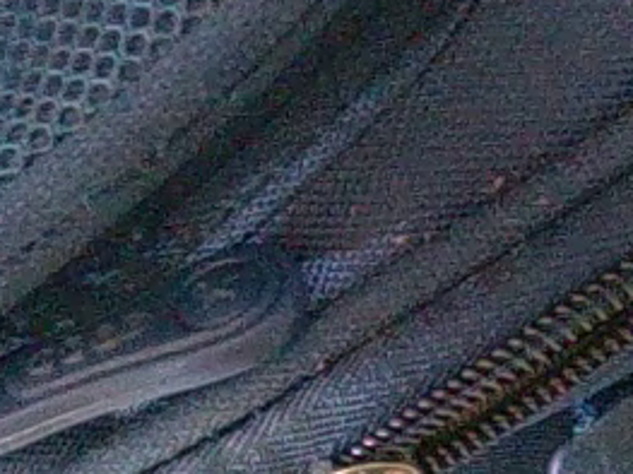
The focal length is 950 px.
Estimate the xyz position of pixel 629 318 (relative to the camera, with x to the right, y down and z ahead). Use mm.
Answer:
(31, 8, 92)

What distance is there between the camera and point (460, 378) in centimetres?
9.3

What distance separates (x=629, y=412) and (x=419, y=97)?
0.04 meters

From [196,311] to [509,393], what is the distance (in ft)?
0.10

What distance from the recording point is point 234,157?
0.314ft

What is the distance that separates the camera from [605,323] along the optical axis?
0.302 ft

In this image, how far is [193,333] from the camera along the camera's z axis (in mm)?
90

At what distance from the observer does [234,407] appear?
0.10 m

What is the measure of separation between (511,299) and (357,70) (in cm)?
2.8

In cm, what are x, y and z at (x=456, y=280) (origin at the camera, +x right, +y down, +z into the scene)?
(1.4, 0.4, 9.2)

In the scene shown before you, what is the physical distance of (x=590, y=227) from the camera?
0.09 metres

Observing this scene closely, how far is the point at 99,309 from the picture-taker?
0.09 m

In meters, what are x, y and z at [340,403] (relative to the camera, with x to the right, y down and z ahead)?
(0.003, 0.017, 0.094)

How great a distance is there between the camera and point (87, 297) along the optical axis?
0.09 m

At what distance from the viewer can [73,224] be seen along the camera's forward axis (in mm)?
90
